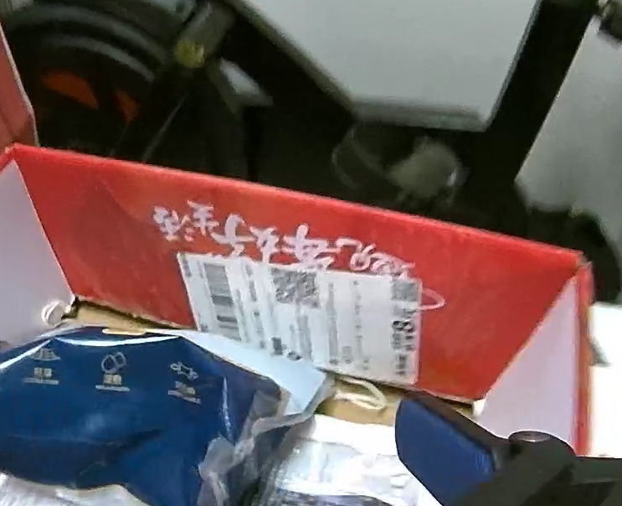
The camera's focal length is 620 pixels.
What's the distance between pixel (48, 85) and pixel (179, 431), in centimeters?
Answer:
Close to 72 cm.
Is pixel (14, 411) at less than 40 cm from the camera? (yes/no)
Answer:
yes
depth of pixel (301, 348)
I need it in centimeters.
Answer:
34 cm, roughly.
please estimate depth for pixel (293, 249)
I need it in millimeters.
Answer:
301 mm, roughly.
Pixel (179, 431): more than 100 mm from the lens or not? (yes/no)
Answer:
yes
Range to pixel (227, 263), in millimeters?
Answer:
That's 321 mm.
